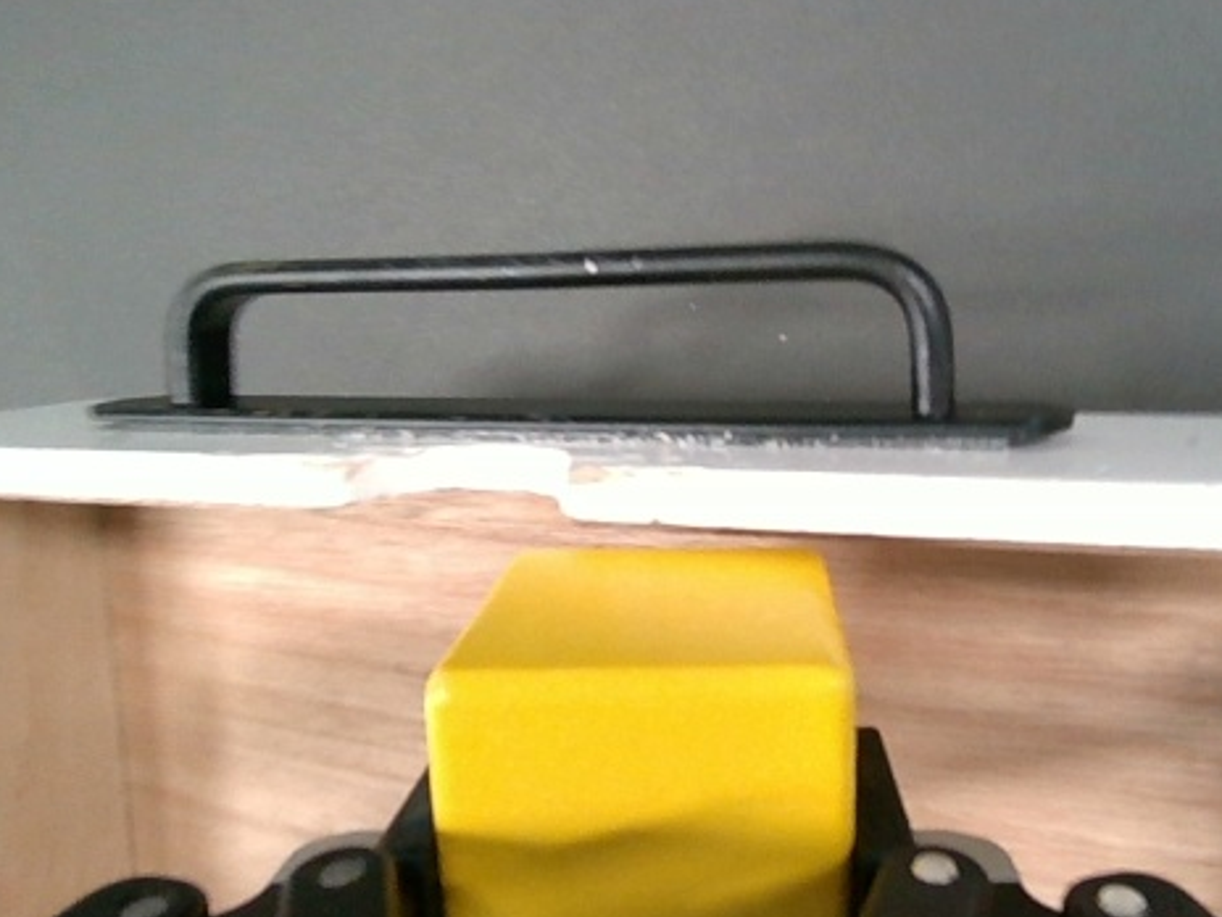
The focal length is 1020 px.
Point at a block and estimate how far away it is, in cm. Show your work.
Position in the image: (641, 712)
Edges: (433, 793), (851, 793)
Size in pixels = 851 - 433 = 418 px
True size: about 4.9 cm
Depth = focal length * true size / size in pixels = 1020 * 4.9 / 418 = 12.0 cm
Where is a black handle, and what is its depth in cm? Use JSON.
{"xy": [209, 304], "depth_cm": 21.5}
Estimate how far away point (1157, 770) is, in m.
0.218
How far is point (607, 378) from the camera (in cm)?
33.6
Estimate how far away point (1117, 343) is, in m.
0.294
